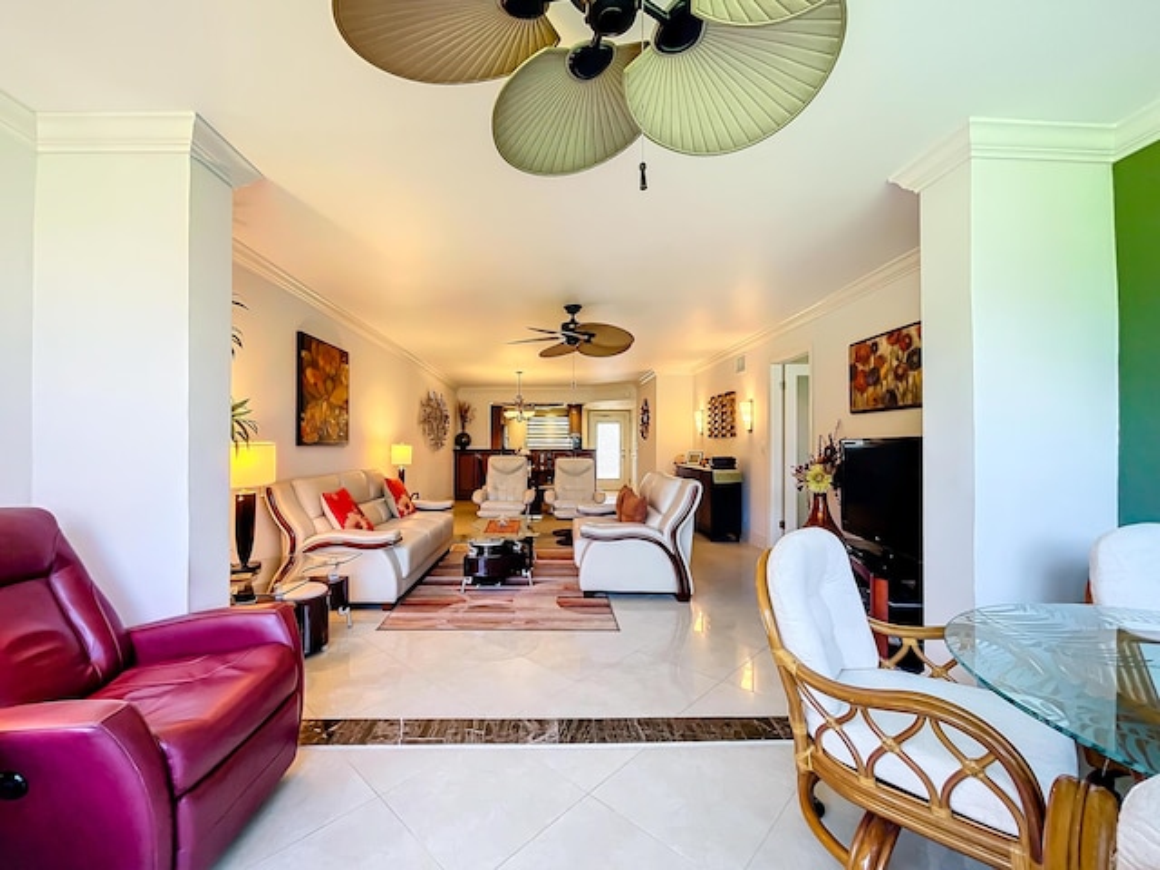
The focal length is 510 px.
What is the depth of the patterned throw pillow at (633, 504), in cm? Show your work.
Edge pixels: (628, 485), (628, 523)
Actual span ≈ 33.2 cm
Span in pixels = 523 - 485 = 38 px
Distance from the camera = focal length · actual span / span in pixels = 510 · 33.2 / 38 = 445.6 cm
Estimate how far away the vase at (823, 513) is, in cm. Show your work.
Edge pixels: (825, 492), (816, 527)
Actual span ≈ 24.8 cm
Span in pixels = √((825 - 816)² + (527 - 492)²) = 36 px
Distance from the camera = focal length · actual span / span in pixels = 510 · 24.8 / 36 = 351.3 cm
